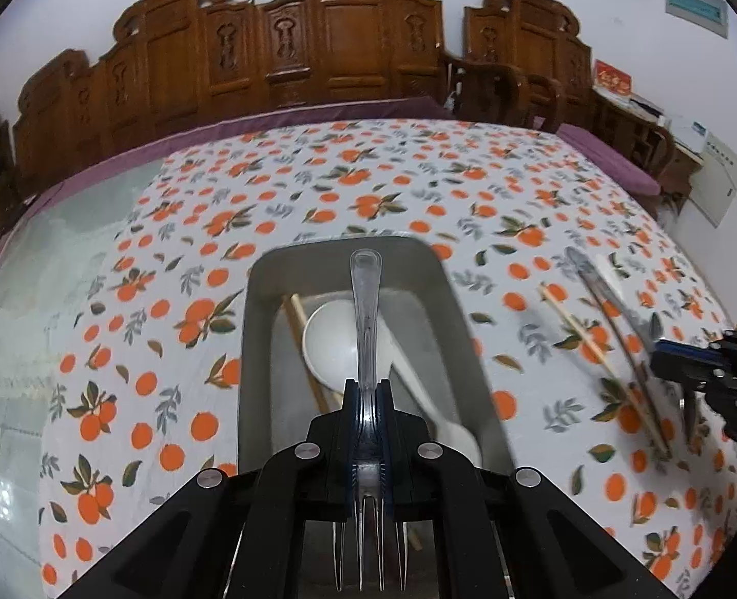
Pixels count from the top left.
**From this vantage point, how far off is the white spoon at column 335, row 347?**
It's about 191 millimeters away.

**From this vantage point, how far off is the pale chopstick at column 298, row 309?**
It's about 234 millimeters away.

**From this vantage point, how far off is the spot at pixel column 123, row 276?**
It's about 267 millimeters away.

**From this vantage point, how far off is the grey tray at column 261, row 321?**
It's about 198 millimeters away.

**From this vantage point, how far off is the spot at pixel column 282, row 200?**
It's about 342 millimeters away.

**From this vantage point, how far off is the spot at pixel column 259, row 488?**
It's about 63 millimeters away.

